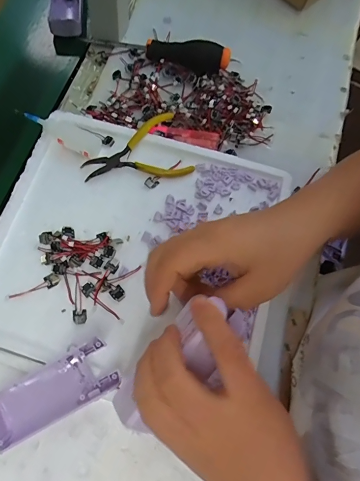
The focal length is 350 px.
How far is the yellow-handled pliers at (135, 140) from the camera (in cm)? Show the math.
Edges: (81, 166), (195, 168)
Actual size across the view ≈ 12.1 cm
Size in the image = √((195 - 81)² + (168 - 166)²) = 114 px
Distance from the camera = focal length × actual size / size in the image = 350 × 12.1 / 114 = 37.1 cm
